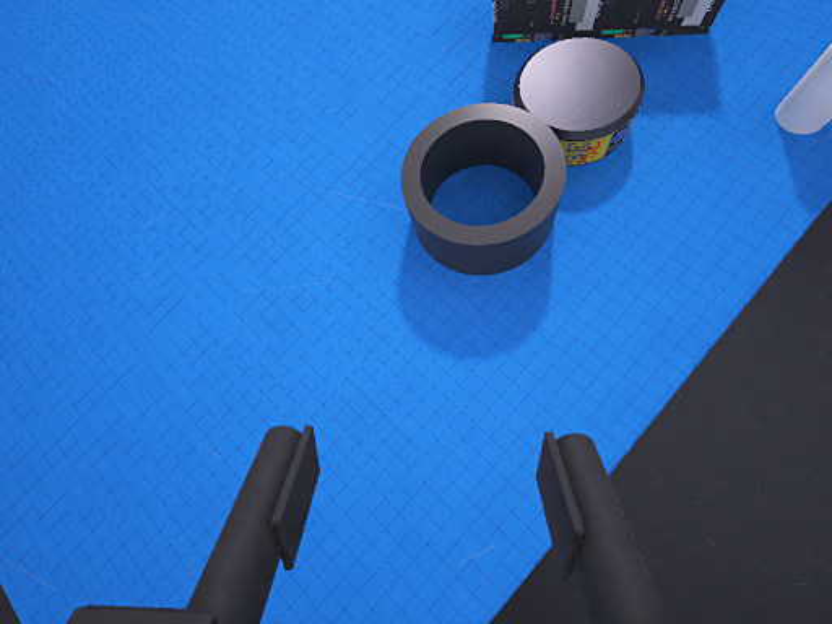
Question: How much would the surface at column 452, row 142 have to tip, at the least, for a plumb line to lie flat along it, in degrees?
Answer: 0°

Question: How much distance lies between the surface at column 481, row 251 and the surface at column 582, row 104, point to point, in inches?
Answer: 5 in

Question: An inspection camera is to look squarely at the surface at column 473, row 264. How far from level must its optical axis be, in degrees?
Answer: 0°

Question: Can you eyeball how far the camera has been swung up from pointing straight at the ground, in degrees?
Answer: 19°

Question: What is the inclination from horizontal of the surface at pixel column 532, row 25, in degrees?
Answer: 90°

